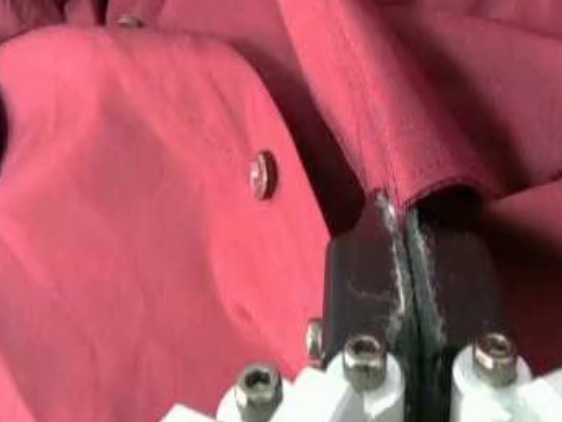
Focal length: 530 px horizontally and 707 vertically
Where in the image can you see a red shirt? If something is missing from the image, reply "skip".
x=121, y=243

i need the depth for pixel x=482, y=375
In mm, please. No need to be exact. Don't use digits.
Eighty-two millimetres.

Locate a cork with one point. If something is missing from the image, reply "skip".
skip

